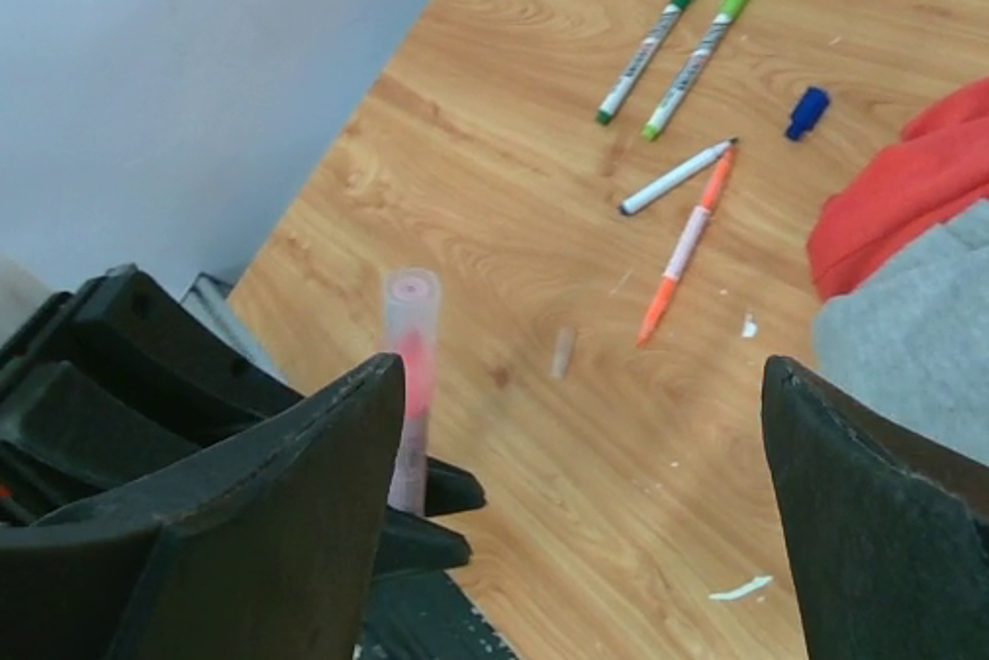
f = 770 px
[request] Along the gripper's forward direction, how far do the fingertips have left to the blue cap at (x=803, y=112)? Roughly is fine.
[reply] Approx. 283 millimetres
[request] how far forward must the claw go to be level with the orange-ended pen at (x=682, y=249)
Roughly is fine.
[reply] Approx. 228 millimetres
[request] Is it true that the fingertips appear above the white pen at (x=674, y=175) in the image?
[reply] No
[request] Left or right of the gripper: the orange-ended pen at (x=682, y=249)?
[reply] Right
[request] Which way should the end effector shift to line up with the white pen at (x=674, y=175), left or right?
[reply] Right
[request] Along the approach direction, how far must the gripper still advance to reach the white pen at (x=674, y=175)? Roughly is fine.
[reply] Approx. 282 millimetres
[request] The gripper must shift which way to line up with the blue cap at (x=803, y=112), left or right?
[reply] Right
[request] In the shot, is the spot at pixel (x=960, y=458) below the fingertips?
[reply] Yes
